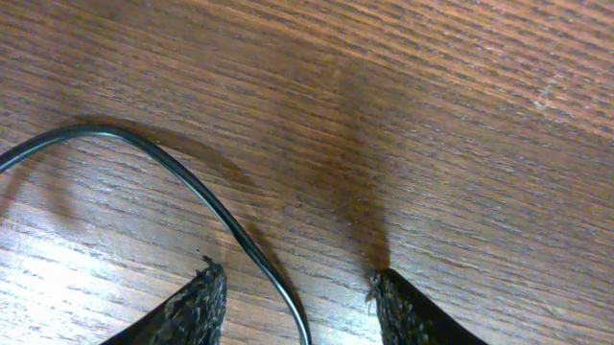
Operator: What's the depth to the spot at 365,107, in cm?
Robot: Approx. 9 cm.
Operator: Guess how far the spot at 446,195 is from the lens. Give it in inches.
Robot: Approx. 4 in.
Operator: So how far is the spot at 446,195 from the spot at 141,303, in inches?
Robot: Approx. 4 in.
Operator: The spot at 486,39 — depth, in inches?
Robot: Approx. 3 in.
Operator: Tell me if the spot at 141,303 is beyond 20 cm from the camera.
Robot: No.
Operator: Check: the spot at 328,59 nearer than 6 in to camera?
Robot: Yes.
